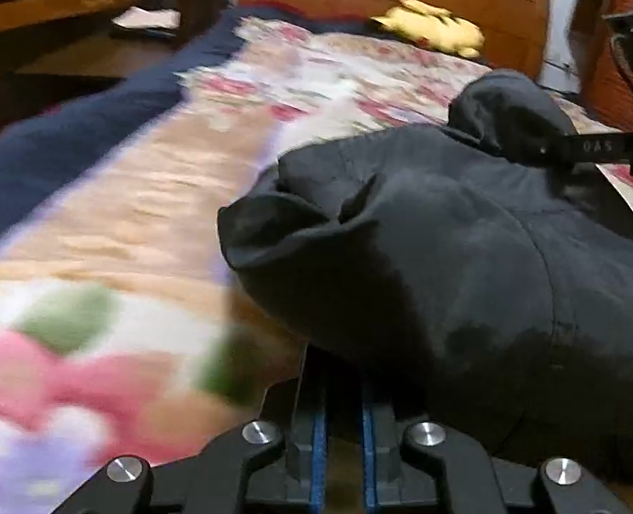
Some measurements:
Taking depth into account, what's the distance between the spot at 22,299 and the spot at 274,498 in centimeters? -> Estimated: 21.8 cm.
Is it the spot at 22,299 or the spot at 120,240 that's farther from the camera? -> The spot at 120,240 lies farther out.
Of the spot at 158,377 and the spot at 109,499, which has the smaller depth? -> The nearer one is the spot at 109,499.
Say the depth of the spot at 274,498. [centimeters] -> About 6.8 cm from the camera.
